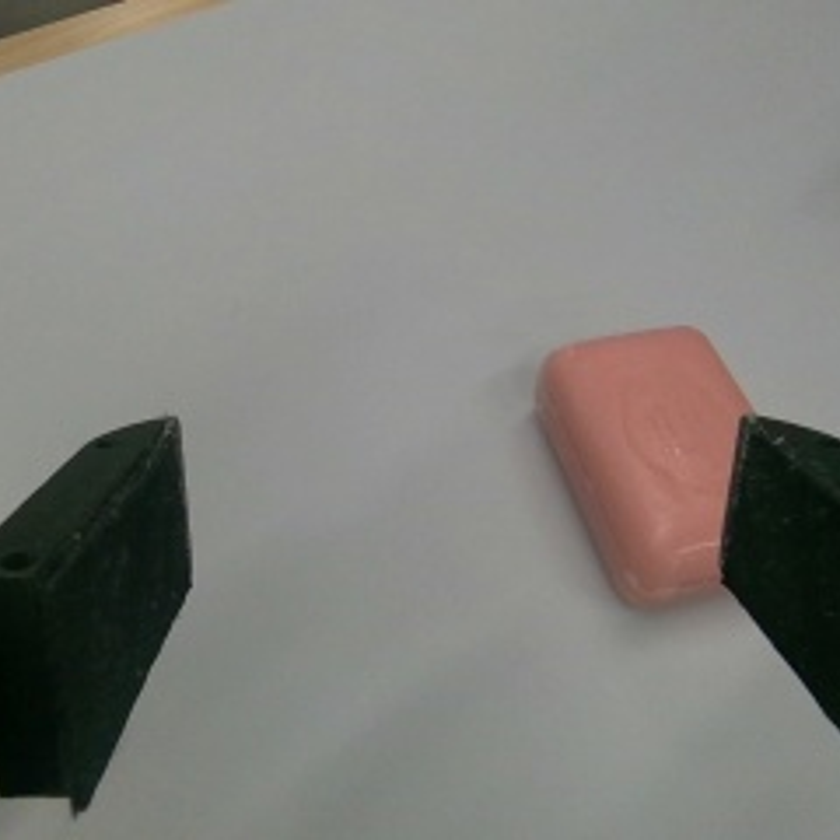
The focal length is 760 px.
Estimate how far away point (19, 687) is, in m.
0.066
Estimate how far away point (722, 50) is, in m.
0.373
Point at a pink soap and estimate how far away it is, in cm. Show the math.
Position in the image: (642, 404)
Endpoints: (611, 337), (719, 580)
Span in the image = √((719 − 611)² + (580 − 337)²) = 266 px
True span ≈ 7.4 cm
Depth = focal length × true span ÷ span in the image = 760 × 7.4 ÷ 266 = 21.1 cm
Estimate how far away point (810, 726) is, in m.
0.187
